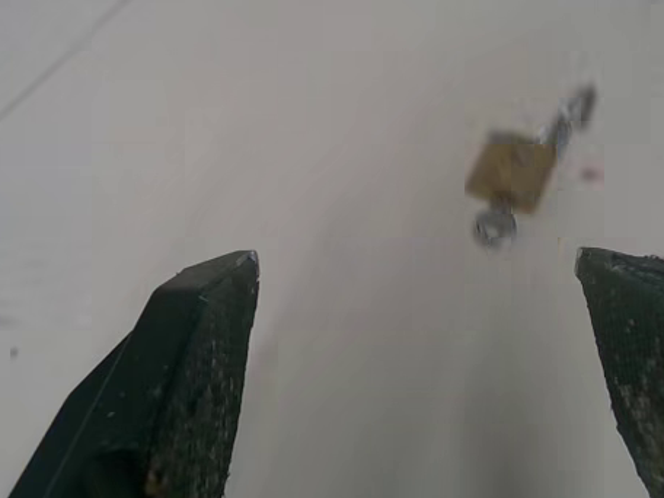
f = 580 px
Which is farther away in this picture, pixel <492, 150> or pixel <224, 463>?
pixel <492, 150>
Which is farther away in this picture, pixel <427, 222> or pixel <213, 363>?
pixel <427, 222>
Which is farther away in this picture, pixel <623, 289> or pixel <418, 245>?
pixel <418, 245>
